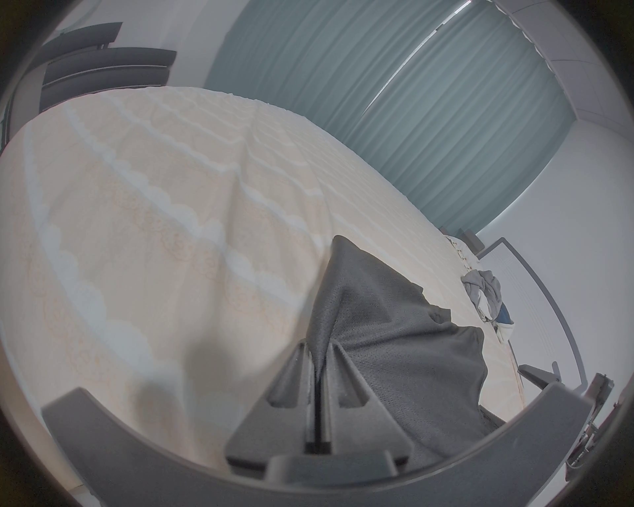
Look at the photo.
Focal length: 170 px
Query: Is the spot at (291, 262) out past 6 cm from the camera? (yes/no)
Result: Yes.
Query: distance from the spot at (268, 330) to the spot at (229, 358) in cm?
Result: Approximately 2.5 cm.
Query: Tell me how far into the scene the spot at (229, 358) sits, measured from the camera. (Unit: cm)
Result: Close to 6.8 cm.
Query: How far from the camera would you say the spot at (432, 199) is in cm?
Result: The spot at (432, 199) sits about 141.0 cm away.
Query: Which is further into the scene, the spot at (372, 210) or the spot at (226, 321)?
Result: The spot at (372, 210) is further.
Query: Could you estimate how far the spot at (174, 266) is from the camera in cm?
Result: Roughly 7.6 cm from the viewpoint.
